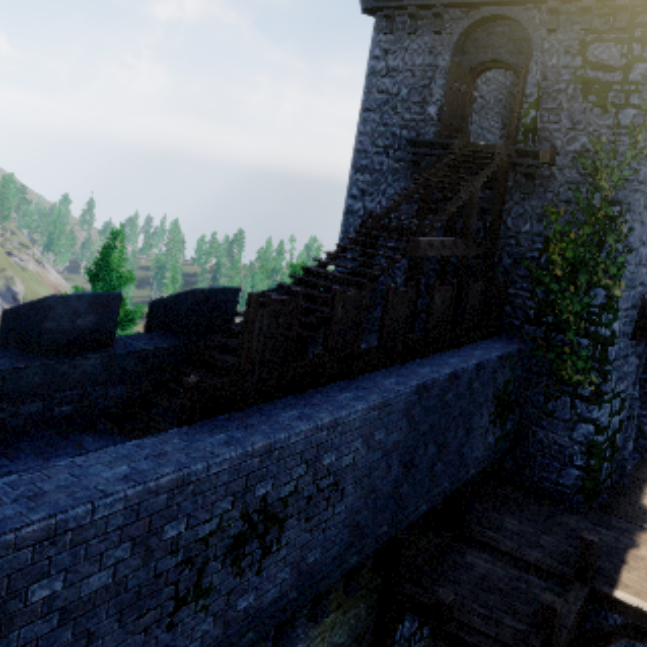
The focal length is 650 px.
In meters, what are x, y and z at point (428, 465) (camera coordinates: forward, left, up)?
(13.84, -2.23, -2.74)

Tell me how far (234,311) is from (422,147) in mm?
9259

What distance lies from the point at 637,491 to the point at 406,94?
14338 millimetres

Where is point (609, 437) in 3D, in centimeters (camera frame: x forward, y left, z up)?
(1871, -825, -312)

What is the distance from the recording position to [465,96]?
19593mm

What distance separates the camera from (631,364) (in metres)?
19.3

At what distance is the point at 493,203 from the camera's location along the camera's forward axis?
18355mm

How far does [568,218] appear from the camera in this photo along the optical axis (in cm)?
1749

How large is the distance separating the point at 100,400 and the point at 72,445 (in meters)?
1.27

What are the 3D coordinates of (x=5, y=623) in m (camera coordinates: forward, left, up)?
(6.55, 2.67, -2.46)

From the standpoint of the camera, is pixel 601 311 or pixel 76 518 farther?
pixel 601 311

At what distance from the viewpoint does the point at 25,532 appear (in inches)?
253

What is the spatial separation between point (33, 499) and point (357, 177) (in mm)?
17170

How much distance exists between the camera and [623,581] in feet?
48.5

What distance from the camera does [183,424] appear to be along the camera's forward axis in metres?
9.08

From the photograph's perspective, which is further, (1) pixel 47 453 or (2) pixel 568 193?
(2) pixel 568 193

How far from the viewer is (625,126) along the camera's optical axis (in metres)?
16.2

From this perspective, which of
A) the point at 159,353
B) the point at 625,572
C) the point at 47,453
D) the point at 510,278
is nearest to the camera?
the point at 47,453

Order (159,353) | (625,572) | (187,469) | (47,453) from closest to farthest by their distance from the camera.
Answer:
(187,469)
(47,453)
(159,353)
(625,572)

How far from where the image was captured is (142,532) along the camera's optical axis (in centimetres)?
762

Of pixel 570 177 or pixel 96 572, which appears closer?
pixel 96 572

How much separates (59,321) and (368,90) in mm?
14495

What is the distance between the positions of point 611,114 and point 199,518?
14676 millimetres
